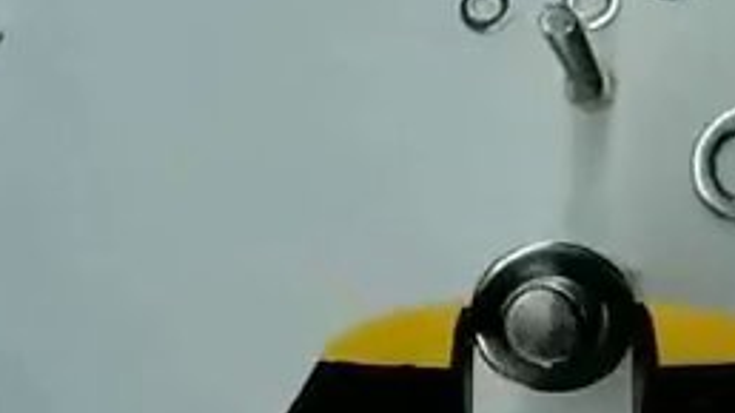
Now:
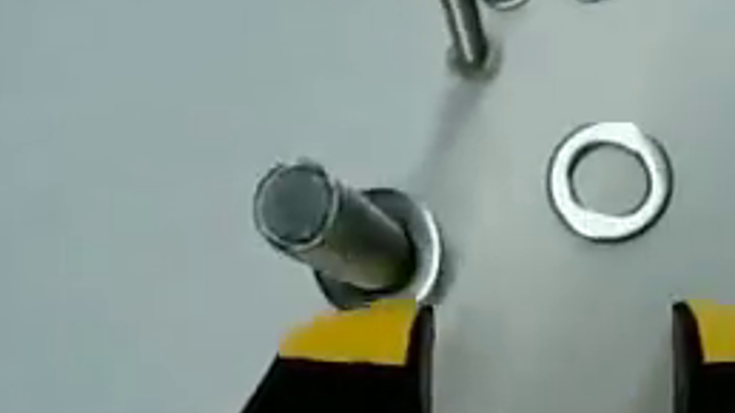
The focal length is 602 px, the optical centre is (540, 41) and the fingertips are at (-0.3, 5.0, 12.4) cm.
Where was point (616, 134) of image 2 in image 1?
out of view
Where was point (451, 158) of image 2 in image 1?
[599, 186]
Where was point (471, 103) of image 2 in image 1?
[601, 131]
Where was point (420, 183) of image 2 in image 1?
[579, 219]
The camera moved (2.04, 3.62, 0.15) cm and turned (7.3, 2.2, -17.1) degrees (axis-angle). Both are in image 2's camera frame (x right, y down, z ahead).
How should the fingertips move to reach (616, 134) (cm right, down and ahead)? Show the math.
Match in image 1: out of view, so can't triangulate
Depth by eye ≈ 17.6 cm
Right of the camera = (x - centre x) · depth / focal length = (616 - 540) · 17.6 / 602 = 2.2 cm
Down from the camera = (y - centre y) · depth / focal length = (134 - 41) · 17.6 / 602 = 2.7 cm
Offset = (right, down, depth) - fingertips = (2.2, 2.7, 17.6) - (-0.3, 5.0, 12.4) = (2.5, -2.3, 5.2) cm
Between the fingers? no
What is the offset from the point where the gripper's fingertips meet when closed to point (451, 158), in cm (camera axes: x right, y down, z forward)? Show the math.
Match in image 1: (599, 186)
Lens distortion: small
With the camera's turn undone = (599, 186) rotated by (-7.3, -2.2, 17.1) degrees = (519, 277)
Disparity in y = 277 - 158 = 119 px
Pixels from centre = 277 - 41 = 236 px
Depth = (focal length · move down - pixels from centre · move ahead) / disparity = (602 · 3.62 - 236 · 0.15) / 119 = (2179.24 - 35.4) / 119 = 2143.84 / 119 = 18.0 cm
Right of the camera = (x - centre x) · depth / focal length = (451 - 540) · 18.0 / 602 = -2.7 cm
Down from the camera = (y - centre y) · depth / focal length = (158 - 41) · 18.0 / 602 = 3.5 cm
Offset = (right, down, depth) - fingertips = (-2.7, 3.5, 18.0) - (-0.3, 5.0, 12.4) = (-2.4, -1.5, 5.6) cm
Between the fingers? no
